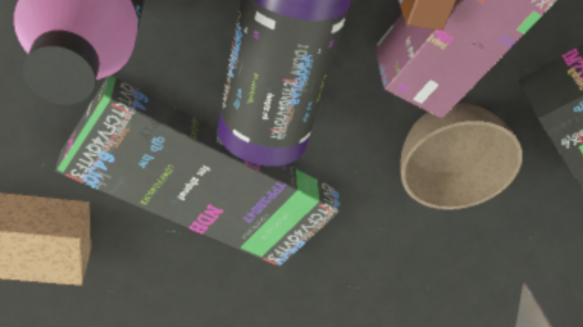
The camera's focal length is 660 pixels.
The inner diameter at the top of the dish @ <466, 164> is 0.08 m.
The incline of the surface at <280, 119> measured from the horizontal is 6 degrees.
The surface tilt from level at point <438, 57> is 0 degrees.
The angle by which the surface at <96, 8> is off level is 58 degrees.
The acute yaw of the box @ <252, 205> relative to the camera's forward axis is 51 degrees.
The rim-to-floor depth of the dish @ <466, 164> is 0.03 m.
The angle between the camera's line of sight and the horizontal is 48 degrees.
